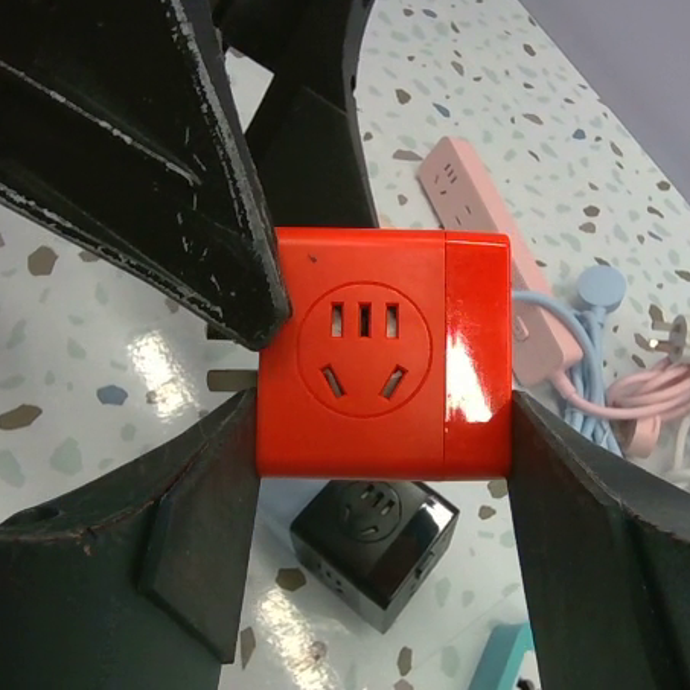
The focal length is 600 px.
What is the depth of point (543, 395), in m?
0.431
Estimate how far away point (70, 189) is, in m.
0.127
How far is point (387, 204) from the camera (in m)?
0.470
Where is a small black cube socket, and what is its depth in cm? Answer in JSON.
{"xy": [372, 538], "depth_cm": 27.5}
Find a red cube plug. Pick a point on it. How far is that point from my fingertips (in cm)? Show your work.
Where the fingertips would meet: pixel (384, 405), depth ≈ 14.9 cm
Red cube plug: pixel (386, 378), depth ≈ 13.5 cm
Forward = object depth − fingertip depth = 13.5 − 14.9 = -1.4 cm
Right of the fingertips ≈ 0.1 cm
Down from the fingertips ≈ -0.8 cm
Straight-line distance = √(forward² + right² + down²) = √((-1.4)² + 0.1² + (-0.8)²) = 1.6 cm
